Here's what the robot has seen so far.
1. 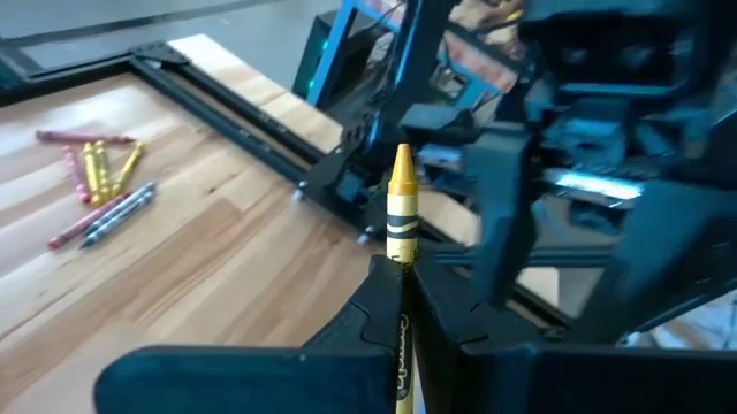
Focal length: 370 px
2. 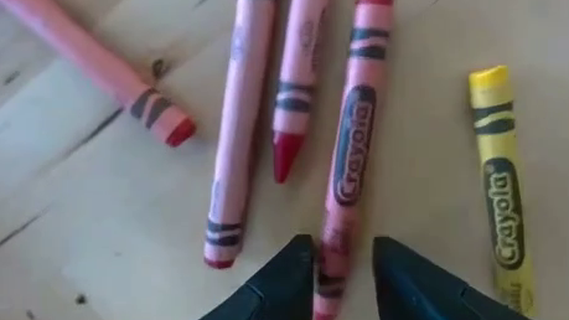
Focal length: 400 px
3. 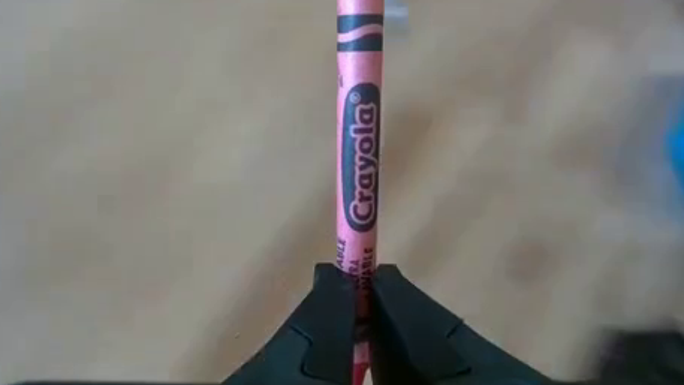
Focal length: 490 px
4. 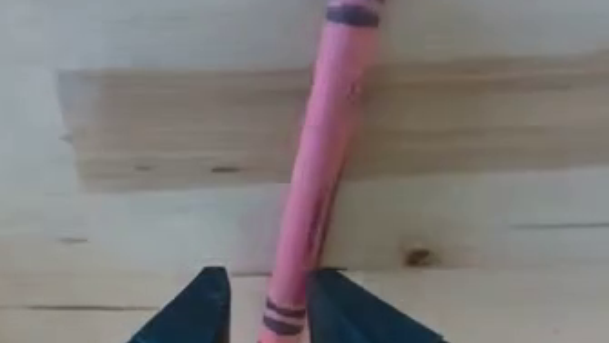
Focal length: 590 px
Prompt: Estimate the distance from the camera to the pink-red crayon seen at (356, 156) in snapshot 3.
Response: About 3.7 inches.

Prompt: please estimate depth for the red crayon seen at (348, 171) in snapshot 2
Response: About 3.8 inches.

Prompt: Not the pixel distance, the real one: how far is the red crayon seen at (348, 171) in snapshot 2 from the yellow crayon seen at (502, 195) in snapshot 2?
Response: About 1.5 inches.

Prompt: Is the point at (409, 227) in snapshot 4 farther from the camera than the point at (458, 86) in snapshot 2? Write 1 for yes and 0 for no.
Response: 1

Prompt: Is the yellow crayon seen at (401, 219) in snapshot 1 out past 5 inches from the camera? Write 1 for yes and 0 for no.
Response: 0

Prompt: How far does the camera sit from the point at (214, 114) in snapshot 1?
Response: About 20.8 inches.

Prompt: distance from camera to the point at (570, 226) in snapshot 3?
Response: About 15.2 inches.

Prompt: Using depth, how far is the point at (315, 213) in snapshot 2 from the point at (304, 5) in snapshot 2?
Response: About 2.0 inches.

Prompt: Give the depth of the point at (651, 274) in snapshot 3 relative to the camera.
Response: About 17.7 inches.

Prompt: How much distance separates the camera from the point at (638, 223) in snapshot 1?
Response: About 4.7 inches.

